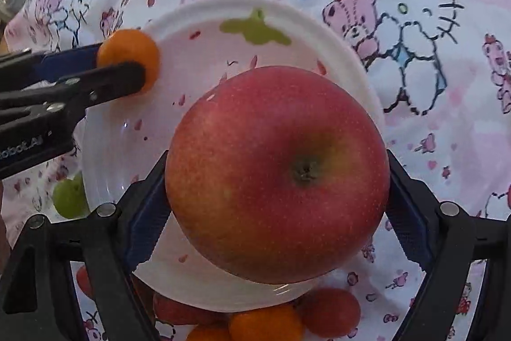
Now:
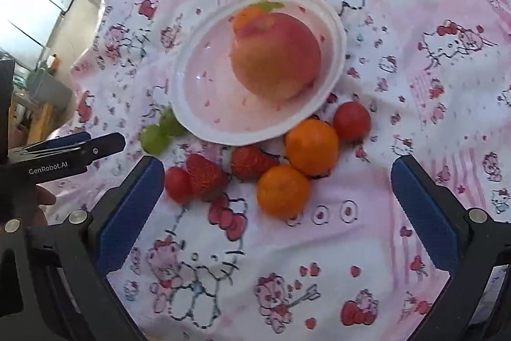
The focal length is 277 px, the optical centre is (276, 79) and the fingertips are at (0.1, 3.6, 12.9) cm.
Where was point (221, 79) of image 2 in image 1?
[160, 145]
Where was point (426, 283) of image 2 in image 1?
out of view
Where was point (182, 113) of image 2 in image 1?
[93, 190]
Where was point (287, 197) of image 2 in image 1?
out of view
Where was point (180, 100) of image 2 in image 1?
[94, 170]
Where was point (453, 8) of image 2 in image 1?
out of view
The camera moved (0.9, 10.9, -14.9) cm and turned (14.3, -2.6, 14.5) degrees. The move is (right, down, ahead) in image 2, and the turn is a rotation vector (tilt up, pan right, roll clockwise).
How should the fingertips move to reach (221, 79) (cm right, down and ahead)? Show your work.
Match in image 1: (160, 145)
Lens distortion: noticeable, but triangulation still works here
Without the rotation = (160, 145) rotated by (-14.3, 2.6, -14.5) degrees = (194, 251)
Disparity in y = 251 - 79 = 172 px
Pixels from centre = 251 - 79 = 172 px
Depth = (focal length * move down - pixels from centre * move ahead) / disparity = (277 * 10.9 - 172 * (-14.9)) / 172 = (3019.3 - (-2562.8)) / 172 = 5582.1 / 172 = 32.5 cm
Right of the camera = (x - centre x) * depth / focal length = (221 - 276) * 32.5 / 277 = -6.5 cm
Down from the camera = (y - centre y) * depth / focal length = (79 - 79) * 32.5 / 277 = 0.0 cm
Offset = (right, down, depth) - fingertips = (-6.5, 0.0, 32.5) - (0.1, 3.6, 12.9) = (-6.6, -3.6, 19.6) cm
If I closed now, would that point be between the fingertips? no
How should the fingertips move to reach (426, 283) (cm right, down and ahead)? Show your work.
Match in image 1: out of view, so can't triangulate
Depth by eye ≈ 13.2 cm
Right of the camera ≈ 10.5 cm
Down from the camera ≈ 14.3 cm
Offset = (right, down, depth) - fingertips = (10.5, 14.3, 13.2) - (0.1, 3.6, 12.9) = (10.4, 10.7, 0.3) cm
If I closed now, would that point be between the fingertips? no
